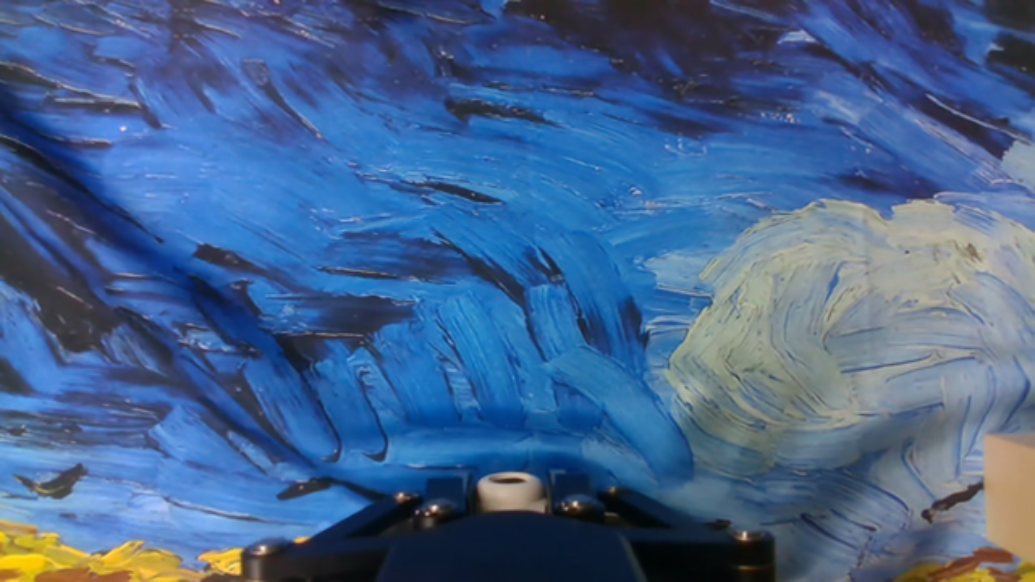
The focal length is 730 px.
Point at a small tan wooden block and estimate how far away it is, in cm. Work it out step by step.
Location: (1008, 447)
Opposite edges: (1009, 435), (1009, 550)
Apparent size = 550 - 435 = 115 px
Actual size ≈ 6.3 cm
Distance from the camera = focal length * actual size / apparent size = 730 * 6.3 / 115 = 40.0 cm
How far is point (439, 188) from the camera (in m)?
0.41
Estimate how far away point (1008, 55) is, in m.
0.42
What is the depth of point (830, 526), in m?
0.41
